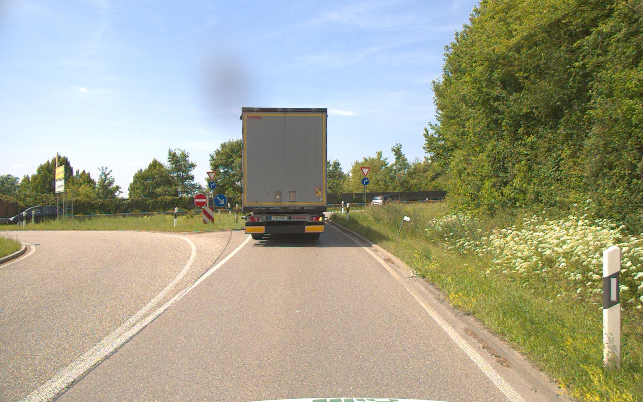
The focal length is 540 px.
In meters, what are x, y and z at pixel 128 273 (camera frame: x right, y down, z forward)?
(-4.03, 1.47, 10.96)

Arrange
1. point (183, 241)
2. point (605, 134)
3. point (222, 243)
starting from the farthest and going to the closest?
point (183, 241), point (222, 243), point (605, 134)

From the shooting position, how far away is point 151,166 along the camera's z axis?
73003mm

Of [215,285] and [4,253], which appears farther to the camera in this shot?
[4,253]

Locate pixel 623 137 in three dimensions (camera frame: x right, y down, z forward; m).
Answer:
(5.88, -1.15, 10.73)

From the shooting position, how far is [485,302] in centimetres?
715

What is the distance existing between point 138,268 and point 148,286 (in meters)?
2.65

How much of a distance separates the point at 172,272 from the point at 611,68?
1049 centimetres

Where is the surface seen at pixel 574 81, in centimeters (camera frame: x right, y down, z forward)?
(646, -289, 1409)

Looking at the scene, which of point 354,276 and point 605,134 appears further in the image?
point 605,134

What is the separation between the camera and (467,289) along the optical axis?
7.88m

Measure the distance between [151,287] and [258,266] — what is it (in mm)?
3020

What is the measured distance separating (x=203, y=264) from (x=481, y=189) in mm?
13060

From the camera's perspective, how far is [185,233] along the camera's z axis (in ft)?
76.3

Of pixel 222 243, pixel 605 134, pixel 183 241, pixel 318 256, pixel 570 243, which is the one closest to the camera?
pixel 570 243

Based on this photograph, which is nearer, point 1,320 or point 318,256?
point 1,320

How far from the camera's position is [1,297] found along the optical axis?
28.1ft

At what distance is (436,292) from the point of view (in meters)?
8.62

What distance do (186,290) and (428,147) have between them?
3558cm

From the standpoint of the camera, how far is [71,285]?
951cm

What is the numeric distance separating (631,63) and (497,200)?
24.9 ft

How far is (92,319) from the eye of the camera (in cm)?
689

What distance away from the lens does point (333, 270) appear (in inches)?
452
